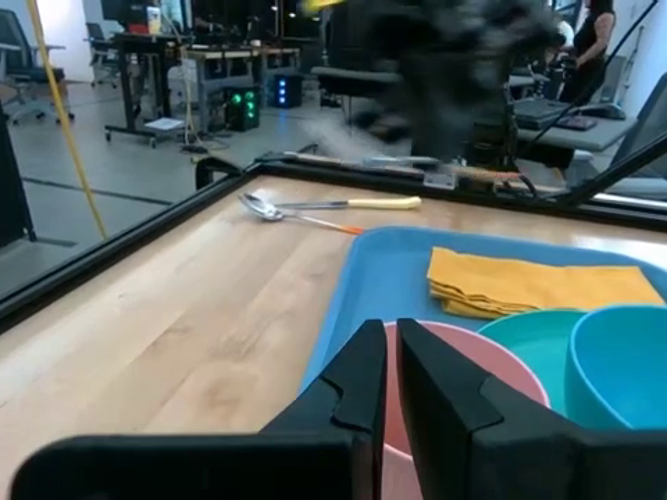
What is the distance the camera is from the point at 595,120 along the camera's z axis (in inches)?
45.10

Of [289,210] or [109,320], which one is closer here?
[109,320]

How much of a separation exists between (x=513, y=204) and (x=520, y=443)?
0.695 m

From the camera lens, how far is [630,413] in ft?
0.959

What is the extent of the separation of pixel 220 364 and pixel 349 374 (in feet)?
0.950

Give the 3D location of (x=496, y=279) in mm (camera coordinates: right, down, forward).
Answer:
(168, 31, 457)

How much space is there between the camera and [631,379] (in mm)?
299

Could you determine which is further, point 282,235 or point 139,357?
point 282,235

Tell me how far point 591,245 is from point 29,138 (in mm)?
4019

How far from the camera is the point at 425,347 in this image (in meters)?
0.087

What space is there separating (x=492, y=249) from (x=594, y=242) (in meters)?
0.169

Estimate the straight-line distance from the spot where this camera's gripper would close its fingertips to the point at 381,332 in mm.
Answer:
13

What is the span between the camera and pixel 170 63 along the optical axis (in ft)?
11.907

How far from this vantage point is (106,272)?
45.2 centimetres

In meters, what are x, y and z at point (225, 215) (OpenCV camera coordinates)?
(-0.141, -0.045, 0.594)

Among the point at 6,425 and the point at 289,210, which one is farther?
the point at 289,210

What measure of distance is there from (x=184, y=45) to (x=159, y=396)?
11.939 feet

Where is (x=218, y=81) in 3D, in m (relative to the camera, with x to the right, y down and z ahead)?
(-0.906, -1.336, 3.586)

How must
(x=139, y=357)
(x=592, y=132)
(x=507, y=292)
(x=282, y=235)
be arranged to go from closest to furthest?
1. (x=139, y=357)
2. (x=507, y=292)
3. (x=282, y=235)
4. (x=592, y=132)

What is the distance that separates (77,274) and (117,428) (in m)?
0.197

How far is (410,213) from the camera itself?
2.135 feet

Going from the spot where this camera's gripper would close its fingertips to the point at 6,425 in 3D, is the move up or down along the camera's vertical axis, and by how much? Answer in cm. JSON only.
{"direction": "down", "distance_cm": 9.2}

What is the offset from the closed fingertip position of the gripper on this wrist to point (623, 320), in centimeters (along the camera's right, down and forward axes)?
(18.2, 2.7, 18.6)

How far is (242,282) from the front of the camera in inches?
17.68

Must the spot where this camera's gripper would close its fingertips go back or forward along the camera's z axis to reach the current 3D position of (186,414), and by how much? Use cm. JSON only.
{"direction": "forward", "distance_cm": 19.0}

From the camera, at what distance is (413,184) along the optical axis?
727mm

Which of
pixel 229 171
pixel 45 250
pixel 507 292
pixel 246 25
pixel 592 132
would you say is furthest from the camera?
pixel 246 25
